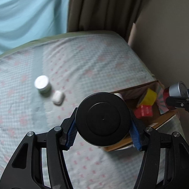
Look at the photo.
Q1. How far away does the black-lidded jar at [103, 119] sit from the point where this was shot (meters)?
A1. The depth is 0.082 m.

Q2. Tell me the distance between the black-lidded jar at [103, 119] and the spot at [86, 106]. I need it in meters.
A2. Around 0.018 m, point to point.

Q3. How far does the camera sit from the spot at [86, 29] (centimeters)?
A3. I'd estimate 67.4 cm.

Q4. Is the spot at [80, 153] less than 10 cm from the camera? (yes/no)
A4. No

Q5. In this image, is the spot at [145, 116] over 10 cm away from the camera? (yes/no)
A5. Yes

